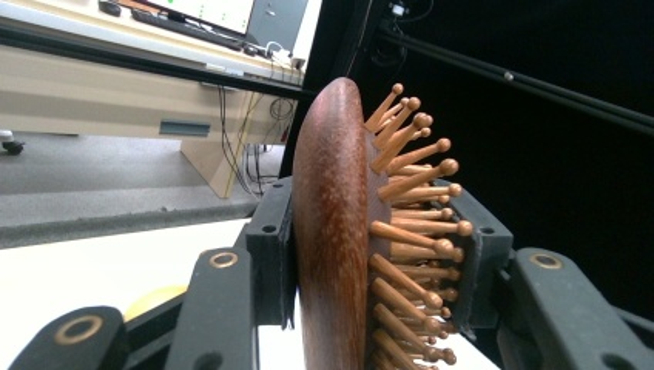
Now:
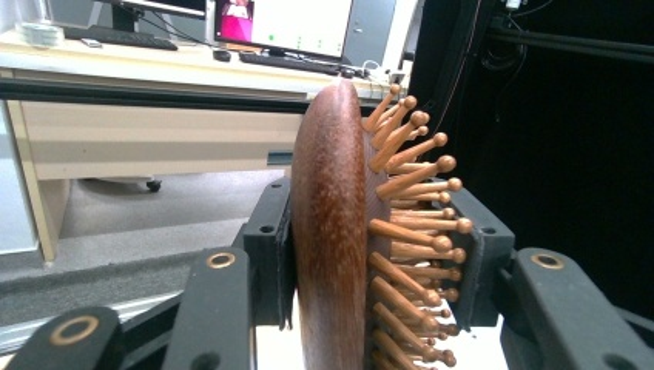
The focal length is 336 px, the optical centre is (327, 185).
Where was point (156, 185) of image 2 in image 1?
[17, 147]
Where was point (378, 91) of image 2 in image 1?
[279, 73]
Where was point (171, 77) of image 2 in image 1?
[43, 20]
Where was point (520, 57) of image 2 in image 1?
[401, 58]
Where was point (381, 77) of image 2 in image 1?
[283, 60]
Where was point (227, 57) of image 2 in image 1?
[116, 12]
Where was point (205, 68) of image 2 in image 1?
[89, 18]
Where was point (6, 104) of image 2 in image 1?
out of view
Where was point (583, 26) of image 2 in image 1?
[446, 40]
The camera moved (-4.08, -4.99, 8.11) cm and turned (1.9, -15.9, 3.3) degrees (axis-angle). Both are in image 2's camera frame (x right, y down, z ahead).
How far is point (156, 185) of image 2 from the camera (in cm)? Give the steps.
Same point in image 1: (17, 147)
Lens distortion: small
With the camera's turn undone = (17, 147) rotated by (-1.9, 15.9, -3.3) degrees = (157, 176)
Parallax in y = 176 - 185 = -9 px, too small to triangulate
Depth ≈ 170.5 cm
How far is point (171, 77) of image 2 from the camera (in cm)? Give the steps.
Same point in image 1: (43, 20)
Lens distortion: small
With the camera's turn undone = (43, 20) rotated by (-1.9, 15.9, -3.3) degrees = (171, 70)
Parallax in y = 70 - 77 = -7 px, too small to triangulate
Depth ≈ 105.7 cm
